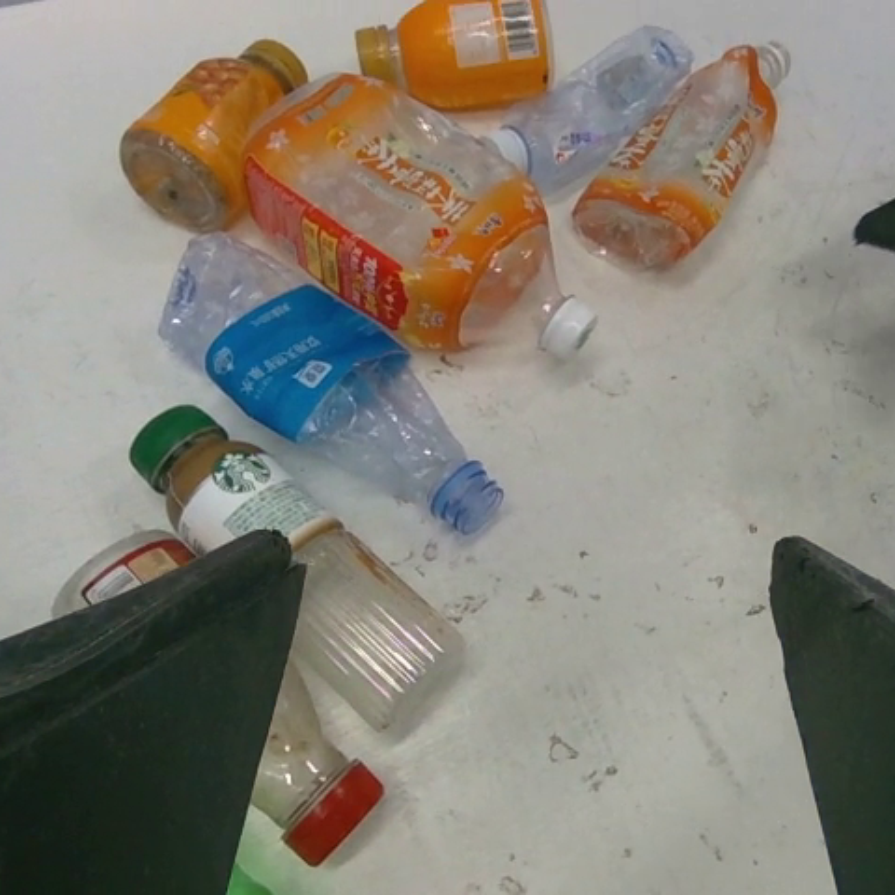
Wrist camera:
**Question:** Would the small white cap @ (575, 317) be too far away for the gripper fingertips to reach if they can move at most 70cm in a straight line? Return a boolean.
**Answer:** false

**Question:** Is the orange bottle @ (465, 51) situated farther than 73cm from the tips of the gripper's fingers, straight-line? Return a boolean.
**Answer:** false

